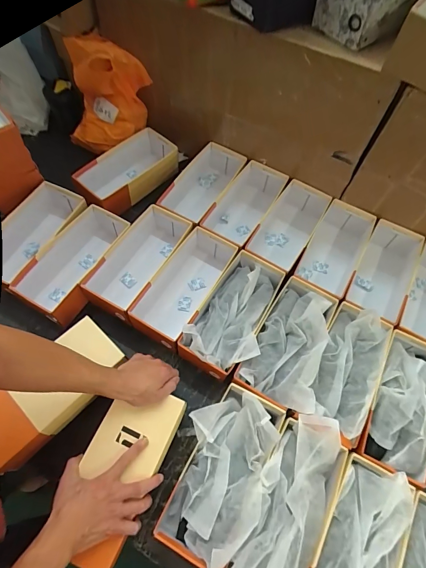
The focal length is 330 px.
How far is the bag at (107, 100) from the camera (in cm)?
91.8
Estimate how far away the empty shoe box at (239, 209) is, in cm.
91.9
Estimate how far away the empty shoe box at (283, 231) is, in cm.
90.4
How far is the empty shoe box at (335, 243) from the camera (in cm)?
86.3
